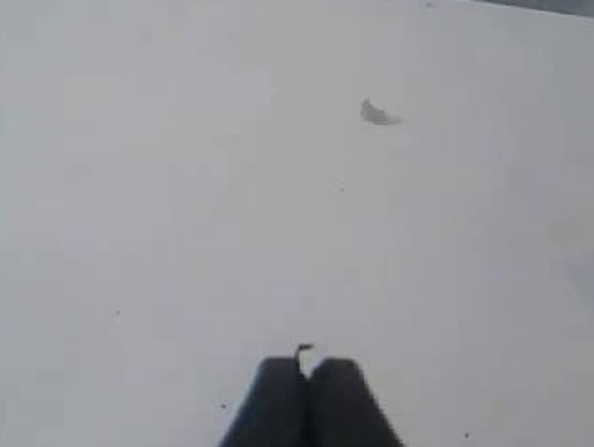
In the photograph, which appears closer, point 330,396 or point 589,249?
point 330,396

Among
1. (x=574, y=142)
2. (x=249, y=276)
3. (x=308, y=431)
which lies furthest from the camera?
(x=574, y=142)

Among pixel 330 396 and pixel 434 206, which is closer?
pixel 330 396

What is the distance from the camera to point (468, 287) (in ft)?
1.35

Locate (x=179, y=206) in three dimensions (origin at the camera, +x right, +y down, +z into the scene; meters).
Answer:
(-0.057, -0.008, 0.436)

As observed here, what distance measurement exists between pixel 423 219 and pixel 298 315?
0.10m

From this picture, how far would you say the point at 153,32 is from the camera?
1.938ft

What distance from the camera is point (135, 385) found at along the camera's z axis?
0.34 meters

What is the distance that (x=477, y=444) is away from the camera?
1.109 feet

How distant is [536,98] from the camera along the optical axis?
577 millimetres

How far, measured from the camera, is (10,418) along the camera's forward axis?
1.054ft

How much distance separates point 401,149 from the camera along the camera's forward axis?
0.50 m

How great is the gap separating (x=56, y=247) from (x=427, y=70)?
293 millimetres

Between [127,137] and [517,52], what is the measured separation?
298 mm

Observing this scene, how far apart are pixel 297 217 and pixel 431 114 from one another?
145 millimetres

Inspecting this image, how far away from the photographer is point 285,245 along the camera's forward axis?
1.379 ft

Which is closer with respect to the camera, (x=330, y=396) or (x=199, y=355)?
(x=330, y=396)

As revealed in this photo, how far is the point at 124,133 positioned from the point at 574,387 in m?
0.26

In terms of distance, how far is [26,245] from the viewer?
39.8 centimetres

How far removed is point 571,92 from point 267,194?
0.805 ft

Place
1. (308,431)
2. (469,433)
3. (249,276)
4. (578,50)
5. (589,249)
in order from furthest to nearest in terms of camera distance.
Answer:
(578,50) > (589,249) > (249,276) > (469,433) > (308,431)

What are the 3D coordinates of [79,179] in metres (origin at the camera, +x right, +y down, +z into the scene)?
(-0.107, -0.022, 0.444)

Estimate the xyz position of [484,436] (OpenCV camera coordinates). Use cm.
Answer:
(7.0, 7.9, 34.1)
